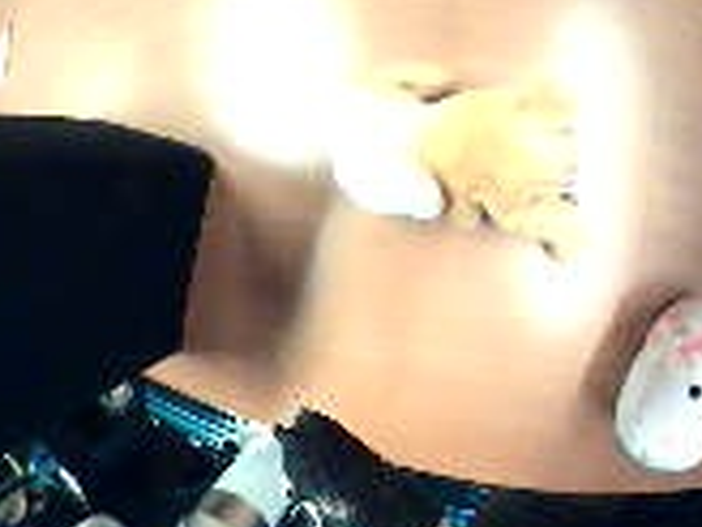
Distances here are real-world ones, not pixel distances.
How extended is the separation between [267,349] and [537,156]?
0.320 metres

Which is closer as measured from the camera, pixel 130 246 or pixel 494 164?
pixel 494 164

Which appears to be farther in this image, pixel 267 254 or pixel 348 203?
pixel 267 254

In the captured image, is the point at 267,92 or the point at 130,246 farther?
the point at 267,92

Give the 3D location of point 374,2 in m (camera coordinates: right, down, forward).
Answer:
(0.030, -0.237, 0.247)

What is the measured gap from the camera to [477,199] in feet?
0.657

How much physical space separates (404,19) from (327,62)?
0.080 m

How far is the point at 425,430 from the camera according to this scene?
0.322 metres

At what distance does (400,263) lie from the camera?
0.966 feet

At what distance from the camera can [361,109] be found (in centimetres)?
20.4

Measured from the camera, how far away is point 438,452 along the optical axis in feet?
1.057

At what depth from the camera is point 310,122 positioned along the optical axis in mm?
289

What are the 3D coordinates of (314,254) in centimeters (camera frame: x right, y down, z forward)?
(-3.5, -0.9, 31.6)

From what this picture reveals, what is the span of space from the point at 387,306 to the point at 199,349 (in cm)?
26.3

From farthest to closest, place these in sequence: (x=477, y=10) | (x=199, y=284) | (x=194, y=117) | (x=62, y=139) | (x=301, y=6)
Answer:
(x=199, y=284), (x=194, y=117), (x=301, y=6), (x=477, y=10), (x=62, y=139)

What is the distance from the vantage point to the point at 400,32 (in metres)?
0.249

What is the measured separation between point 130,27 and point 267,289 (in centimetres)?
42.2

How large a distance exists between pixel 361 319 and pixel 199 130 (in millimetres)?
275

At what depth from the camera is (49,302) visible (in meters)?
0.185

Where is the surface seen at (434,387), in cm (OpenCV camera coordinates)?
(8.6, 12.3, 30.9)

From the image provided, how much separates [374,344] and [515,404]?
0.508 feet

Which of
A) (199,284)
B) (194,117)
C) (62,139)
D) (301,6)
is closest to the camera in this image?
(62,139)

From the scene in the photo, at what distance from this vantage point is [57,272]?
18.6 centimetres
